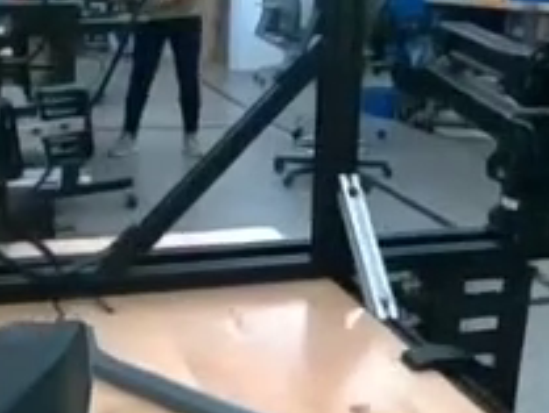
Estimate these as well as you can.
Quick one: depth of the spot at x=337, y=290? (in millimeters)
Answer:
835 mm, roughly.
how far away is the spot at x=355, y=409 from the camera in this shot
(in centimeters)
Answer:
The camera is 60.9 cm from the spot at x=355, y=409.
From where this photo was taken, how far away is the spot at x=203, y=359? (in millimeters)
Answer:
The camera is 678 mm from the spot at x=203, y=359.
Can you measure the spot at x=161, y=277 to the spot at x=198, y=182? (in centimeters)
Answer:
It comes to 9.8 cm.
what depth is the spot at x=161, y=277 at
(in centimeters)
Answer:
81.9 cm from the camera.
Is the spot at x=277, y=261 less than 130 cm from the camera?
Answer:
yes
